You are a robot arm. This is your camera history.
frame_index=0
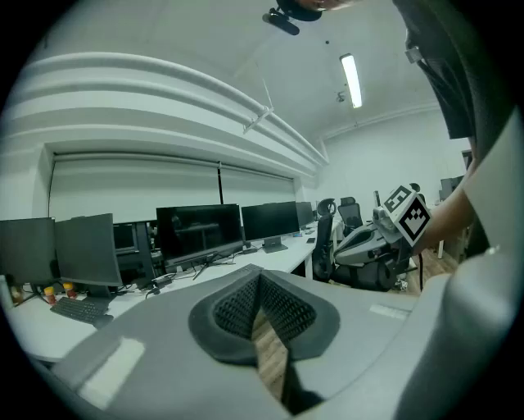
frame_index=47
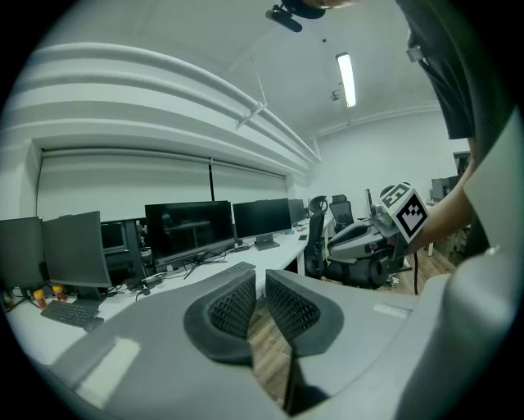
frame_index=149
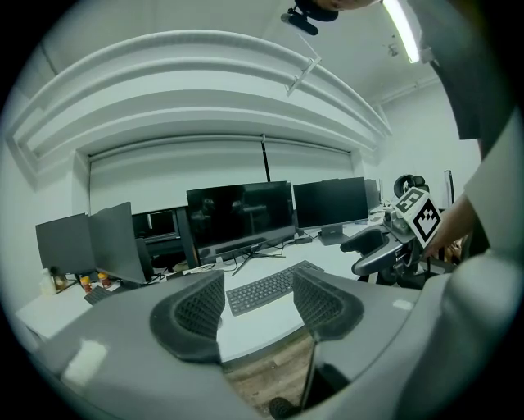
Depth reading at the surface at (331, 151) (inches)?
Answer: 65.4 inches
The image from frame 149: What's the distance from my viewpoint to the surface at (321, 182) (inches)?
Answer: 31.8 inches
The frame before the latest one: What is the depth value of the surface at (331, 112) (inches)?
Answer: 87.8 inches
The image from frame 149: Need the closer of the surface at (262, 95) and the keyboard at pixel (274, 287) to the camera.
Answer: the keyboard at pixel (274, 287)
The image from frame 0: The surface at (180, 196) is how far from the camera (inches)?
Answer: 43.1 inches
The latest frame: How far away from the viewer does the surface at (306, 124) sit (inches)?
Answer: 47.4 inches
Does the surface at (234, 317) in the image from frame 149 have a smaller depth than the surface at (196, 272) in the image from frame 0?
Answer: yes
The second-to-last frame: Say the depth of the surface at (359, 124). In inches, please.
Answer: 88.0 inches
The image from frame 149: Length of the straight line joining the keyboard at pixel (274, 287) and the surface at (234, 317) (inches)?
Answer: 7.4 inches
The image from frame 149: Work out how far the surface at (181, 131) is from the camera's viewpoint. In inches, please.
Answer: 33.0 inches
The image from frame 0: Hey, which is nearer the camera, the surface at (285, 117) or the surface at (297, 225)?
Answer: the surface at (297, 225)
